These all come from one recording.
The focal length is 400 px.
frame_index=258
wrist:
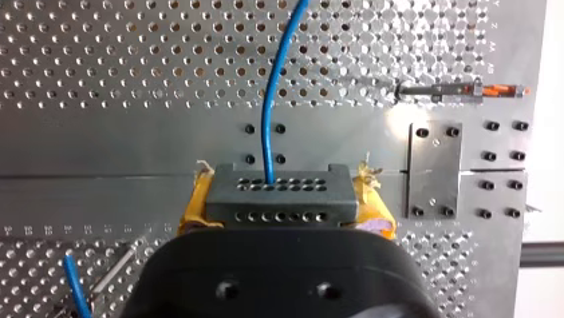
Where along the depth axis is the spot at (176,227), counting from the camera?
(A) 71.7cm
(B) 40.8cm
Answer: (B) 40.8cm
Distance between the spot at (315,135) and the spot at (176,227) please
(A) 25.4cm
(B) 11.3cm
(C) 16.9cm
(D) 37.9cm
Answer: (C) 16.9cm
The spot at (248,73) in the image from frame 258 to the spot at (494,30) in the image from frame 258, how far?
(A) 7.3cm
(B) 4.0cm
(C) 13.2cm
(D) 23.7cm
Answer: (D) 23.7cm
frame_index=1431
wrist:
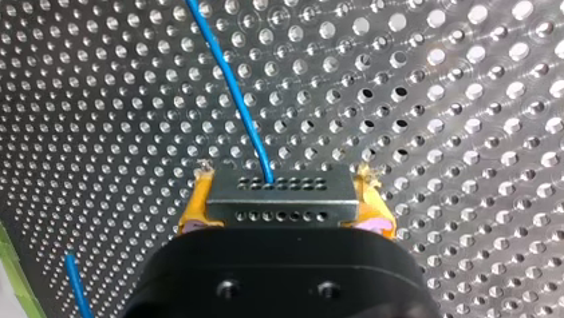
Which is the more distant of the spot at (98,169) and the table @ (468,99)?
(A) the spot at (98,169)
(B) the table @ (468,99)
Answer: (A) the spot at (98,169)
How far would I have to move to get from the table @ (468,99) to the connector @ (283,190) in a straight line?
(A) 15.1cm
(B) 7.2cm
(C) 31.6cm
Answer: (A) 15.1cm
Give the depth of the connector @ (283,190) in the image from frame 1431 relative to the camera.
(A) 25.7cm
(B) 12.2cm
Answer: (B) 12.2cm
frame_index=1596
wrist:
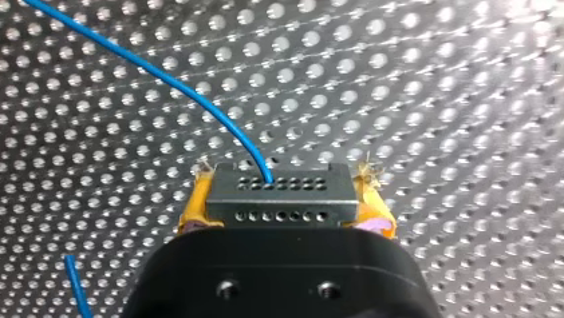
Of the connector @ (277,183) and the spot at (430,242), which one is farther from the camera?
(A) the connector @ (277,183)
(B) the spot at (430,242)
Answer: (B) the spot at (430,242)
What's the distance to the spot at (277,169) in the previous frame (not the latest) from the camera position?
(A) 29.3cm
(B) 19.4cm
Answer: (A) 29.3cm
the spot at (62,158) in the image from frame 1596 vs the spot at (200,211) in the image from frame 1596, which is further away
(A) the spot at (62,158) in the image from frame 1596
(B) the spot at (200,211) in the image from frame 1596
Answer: (A) the spot at (62,158) in the image from frame 1596
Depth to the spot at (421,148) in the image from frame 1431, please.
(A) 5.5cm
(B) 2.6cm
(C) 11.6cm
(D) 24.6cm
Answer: (D) 24.6cm
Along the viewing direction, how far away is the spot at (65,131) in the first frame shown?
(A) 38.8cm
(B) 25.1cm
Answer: (A) 38.8cm
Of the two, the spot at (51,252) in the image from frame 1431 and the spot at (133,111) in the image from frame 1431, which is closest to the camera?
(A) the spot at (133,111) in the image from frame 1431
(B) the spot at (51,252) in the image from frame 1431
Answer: (A) the spot at (133,111) in the image from frame 1431
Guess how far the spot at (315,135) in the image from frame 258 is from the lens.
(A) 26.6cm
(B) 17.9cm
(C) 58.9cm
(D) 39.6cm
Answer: (D) 39.6cm
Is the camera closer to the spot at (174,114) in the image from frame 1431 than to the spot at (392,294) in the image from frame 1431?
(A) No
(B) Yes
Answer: (A) No
